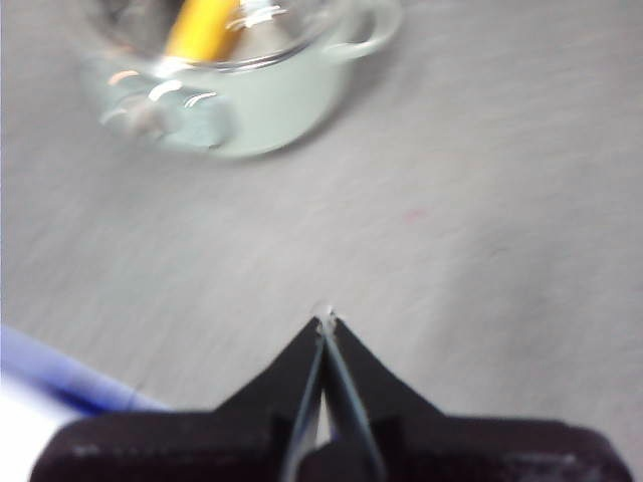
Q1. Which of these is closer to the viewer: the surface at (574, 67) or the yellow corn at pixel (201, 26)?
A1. the yellow corn at pixel (201, 26)

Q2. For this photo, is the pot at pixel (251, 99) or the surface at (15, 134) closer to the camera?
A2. the pot at pixel (251, 99)

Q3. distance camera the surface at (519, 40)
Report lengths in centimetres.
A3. ~54.2 cm

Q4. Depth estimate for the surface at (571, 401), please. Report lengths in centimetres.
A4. ~39.6 cm

